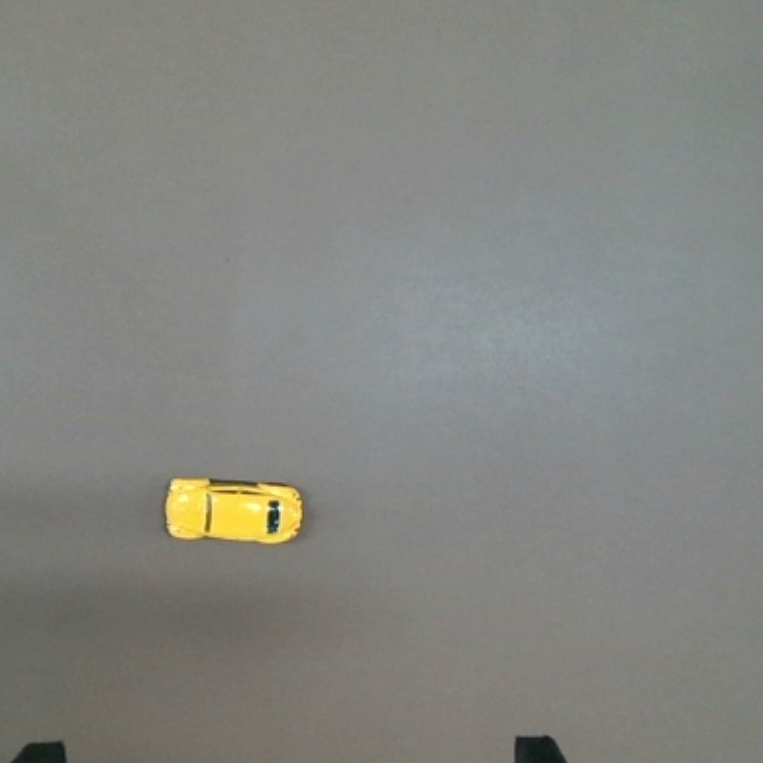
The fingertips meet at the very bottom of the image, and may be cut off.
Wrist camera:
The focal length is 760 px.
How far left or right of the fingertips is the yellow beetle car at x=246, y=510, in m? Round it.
0.06 metres left, approximately.
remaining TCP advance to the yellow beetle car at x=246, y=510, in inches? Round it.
About 16 inches, forward only.
